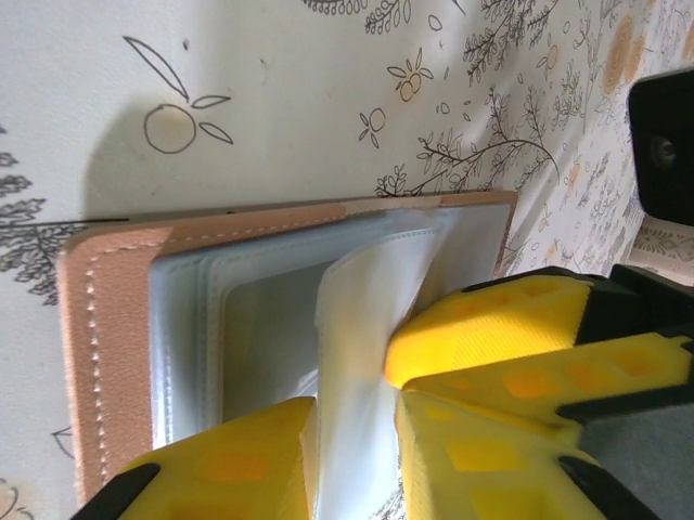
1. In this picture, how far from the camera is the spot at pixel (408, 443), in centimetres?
approximately 8.1 centimetres
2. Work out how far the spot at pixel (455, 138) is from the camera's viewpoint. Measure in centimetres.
approximately 13.4 centimetres
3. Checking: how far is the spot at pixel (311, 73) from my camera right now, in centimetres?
approximately 8.5 centimetres
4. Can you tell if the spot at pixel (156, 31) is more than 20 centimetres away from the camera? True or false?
false
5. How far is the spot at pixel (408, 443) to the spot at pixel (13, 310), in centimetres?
approximately 6.9 centimetres
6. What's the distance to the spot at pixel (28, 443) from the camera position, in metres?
approximately 0.068 metres
